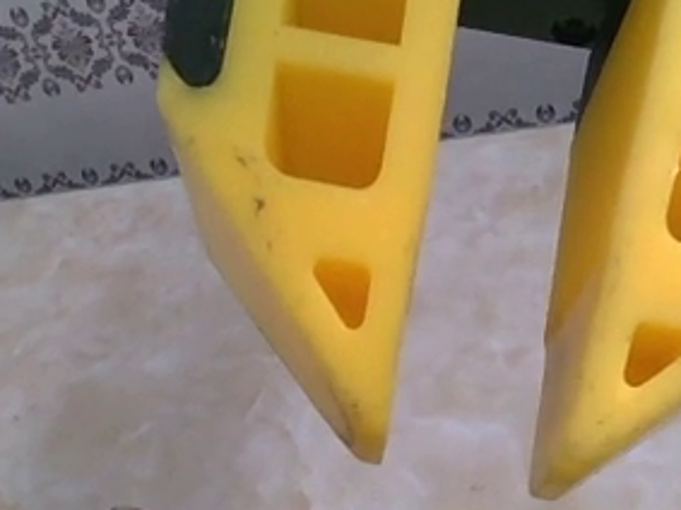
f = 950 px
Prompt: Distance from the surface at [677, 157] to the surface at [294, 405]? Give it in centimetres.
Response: 39.3 centimetres

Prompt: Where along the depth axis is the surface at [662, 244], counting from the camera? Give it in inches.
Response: 3.2 inches

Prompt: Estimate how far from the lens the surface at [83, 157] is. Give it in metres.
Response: 0.761 metres

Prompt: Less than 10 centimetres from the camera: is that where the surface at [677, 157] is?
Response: yes

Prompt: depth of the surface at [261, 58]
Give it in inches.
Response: 3.4 inches

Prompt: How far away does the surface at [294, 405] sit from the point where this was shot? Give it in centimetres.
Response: 46.3 centimetres

